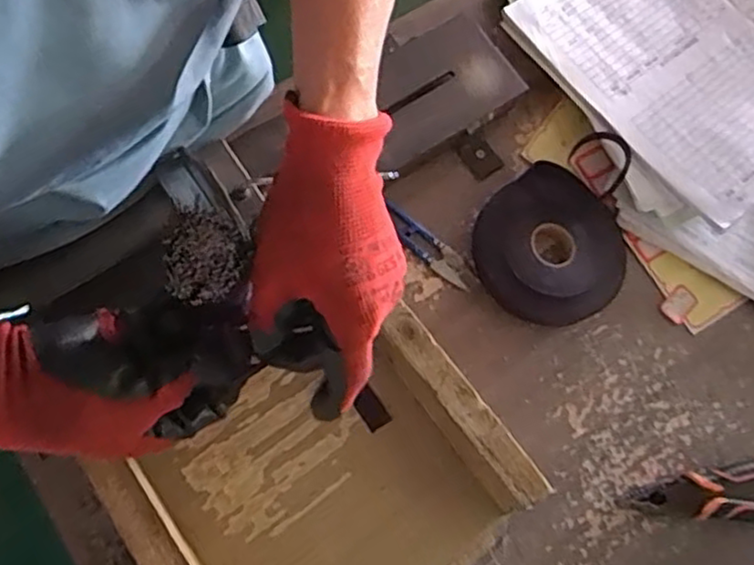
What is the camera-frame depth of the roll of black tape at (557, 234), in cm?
65.2
